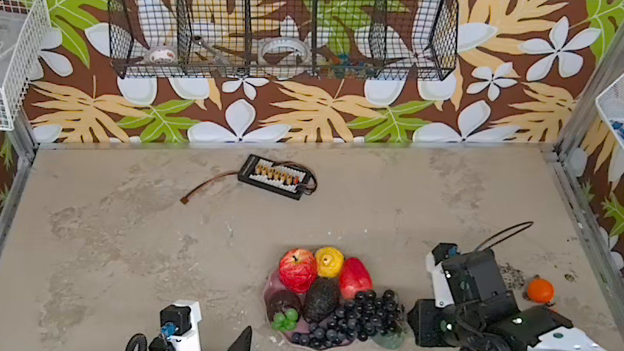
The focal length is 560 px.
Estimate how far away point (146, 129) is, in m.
1.238
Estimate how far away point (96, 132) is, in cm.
124.1
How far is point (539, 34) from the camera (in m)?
1.043
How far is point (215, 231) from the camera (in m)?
1.090
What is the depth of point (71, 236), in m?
1.081
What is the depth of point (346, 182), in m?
1.167
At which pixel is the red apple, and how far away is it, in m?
(297, 270), 0.943 m
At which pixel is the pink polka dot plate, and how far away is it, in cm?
(285, 333), 92.6 cm
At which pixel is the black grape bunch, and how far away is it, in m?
(333, 331), 0.905 m
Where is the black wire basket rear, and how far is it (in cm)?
(251, 17), 98.5 cm
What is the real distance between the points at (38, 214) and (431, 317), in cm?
77.0
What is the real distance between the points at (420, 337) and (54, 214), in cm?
73.0
